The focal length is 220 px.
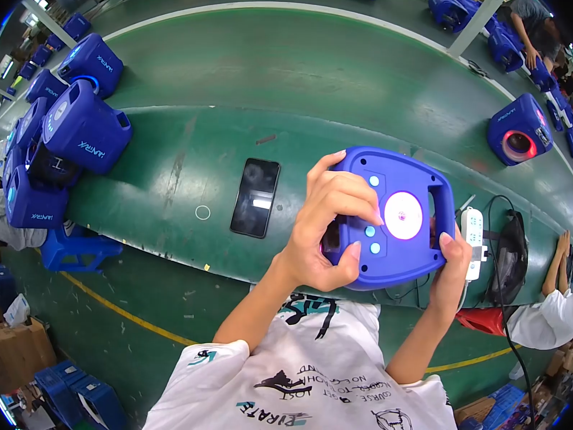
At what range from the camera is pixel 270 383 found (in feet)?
0.811

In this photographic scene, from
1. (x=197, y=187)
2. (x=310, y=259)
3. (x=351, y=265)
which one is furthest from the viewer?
(x=197, y=187)

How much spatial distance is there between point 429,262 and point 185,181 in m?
0.507

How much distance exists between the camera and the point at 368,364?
12.39 inches

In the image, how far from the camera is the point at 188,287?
1.203 metres

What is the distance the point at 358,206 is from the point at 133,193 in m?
0.566

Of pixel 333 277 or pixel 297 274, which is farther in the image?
pixel 297 274

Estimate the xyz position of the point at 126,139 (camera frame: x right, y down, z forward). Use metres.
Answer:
(-0.449, -0.215, 0.475)

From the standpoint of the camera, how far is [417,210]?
0.225 m

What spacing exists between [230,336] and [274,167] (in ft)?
1.148

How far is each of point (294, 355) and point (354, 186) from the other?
0.306 meters

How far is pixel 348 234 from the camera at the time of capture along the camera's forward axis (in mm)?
212

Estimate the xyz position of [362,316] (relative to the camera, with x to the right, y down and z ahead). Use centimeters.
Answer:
(20.2, 26.6, 51.6)

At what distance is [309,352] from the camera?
347 mm

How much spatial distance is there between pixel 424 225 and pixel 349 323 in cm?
36.1

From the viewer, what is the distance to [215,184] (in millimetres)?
480

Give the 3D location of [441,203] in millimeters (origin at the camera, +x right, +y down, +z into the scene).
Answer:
(203, -16, 236)

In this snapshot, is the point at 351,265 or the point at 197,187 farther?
the point at 197,187

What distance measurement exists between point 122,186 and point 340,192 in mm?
599

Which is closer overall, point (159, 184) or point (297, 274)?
point (297, 274)

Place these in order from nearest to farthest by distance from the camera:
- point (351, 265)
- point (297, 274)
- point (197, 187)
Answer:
1. point (351, 265)
2. point (297, 274)
3. point (197, 187)

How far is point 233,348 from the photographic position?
0.312 metres

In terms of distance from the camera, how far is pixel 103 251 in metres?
1.087
